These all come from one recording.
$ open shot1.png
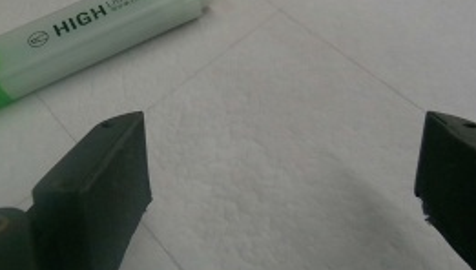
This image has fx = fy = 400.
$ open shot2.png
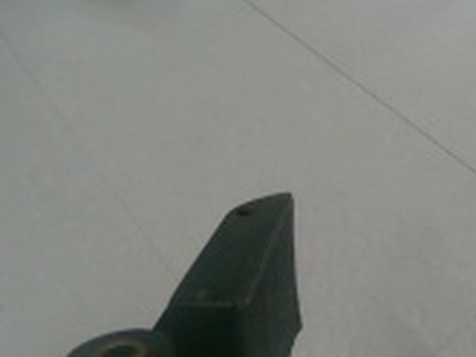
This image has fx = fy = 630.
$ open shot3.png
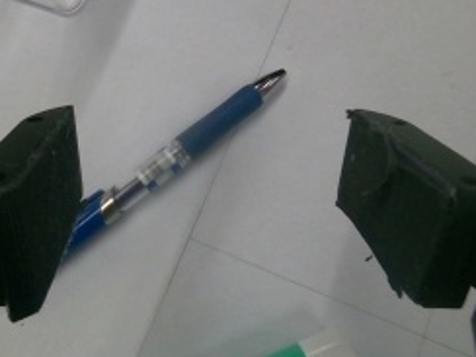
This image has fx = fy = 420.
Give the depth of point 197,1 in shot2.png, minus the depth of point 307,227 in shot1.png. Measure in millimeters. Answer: 178 mm
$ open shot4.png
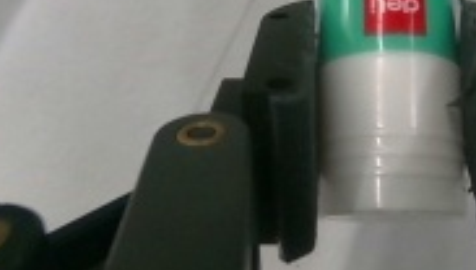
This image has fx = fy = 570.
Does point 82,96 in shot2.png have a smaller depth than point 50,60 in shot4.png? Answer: no
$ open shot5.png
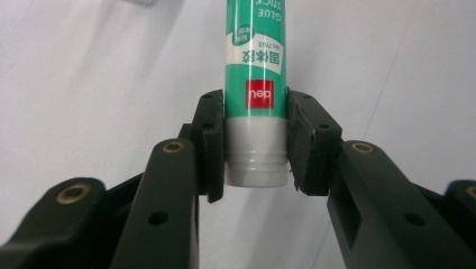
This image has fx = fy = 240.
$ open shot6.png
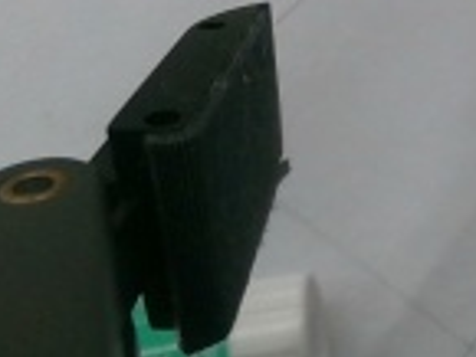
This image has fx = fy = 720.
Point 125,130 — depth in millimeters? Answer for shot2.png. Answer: ~253 mm
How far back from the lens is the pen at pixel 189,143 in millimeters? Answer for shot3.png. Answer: ~172 mm
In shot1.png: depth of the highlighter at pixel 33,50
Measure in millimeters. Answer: ~135 mm
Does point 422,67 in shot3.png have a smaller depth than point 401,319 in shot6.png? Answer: no
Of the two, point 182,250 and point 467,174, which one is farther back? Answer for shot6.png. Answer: point 467,174
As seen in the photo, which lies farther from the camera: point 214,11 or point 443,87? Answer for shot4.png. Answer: point 214,11
